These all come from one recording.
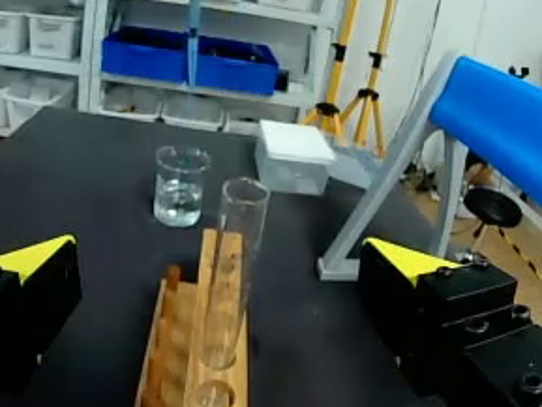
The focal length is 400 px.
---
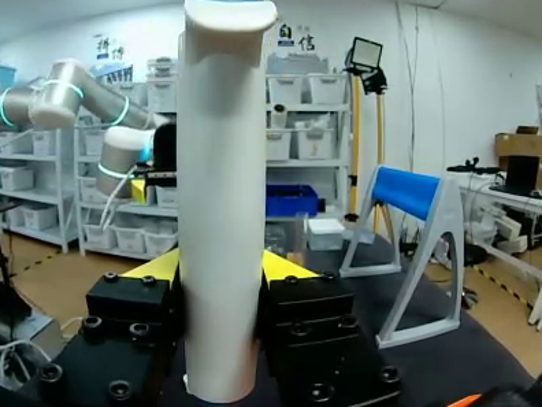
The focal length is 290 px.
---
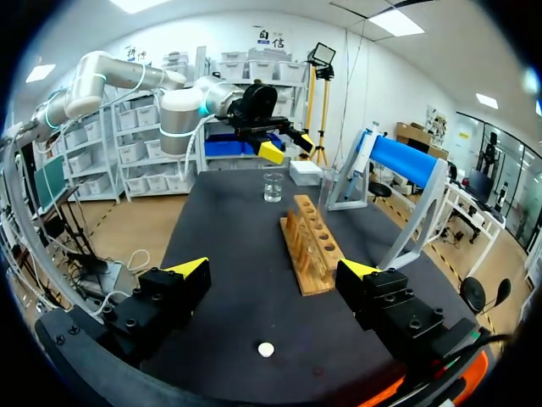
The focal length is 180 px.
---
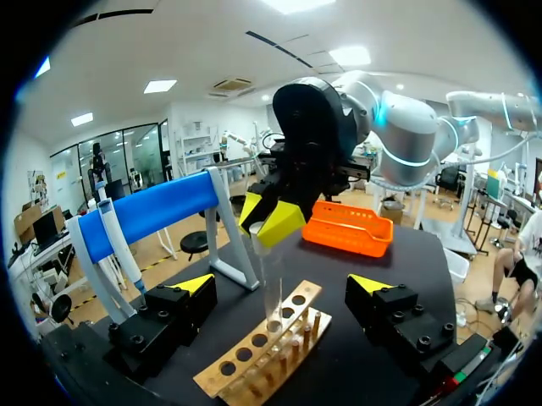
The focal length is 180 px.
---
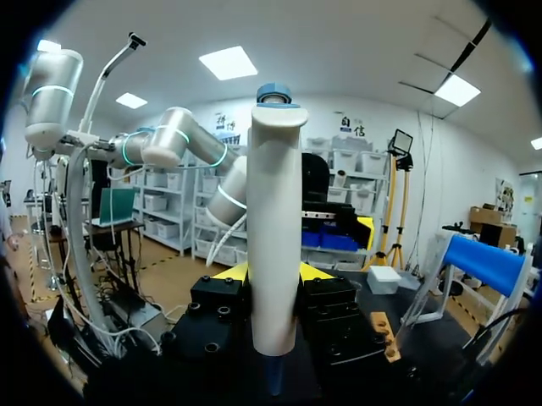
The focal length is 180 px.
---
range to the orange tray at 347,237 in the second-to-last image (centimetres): 47.4
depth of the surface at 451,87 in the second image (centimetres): 254.5
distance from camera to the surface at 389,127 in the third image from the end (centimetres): 264.3
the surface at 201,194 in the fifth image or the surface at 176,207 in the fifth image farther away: surface at 176,207 in the fifth image
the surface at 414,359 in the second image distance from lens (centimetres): 36.3
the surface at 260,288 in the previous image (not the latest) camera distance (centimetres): 38.9
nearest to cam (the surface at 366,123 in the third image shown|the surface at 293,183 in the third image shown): surface at 293,183 in the third image shown
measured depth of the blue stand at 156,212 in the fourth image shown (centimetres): 23.7
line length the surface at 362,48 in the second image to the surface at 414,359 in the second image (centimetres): 196.6
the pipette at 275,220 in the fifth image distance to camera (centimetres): 7.9
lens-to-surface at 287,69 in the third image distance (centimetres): 156.2
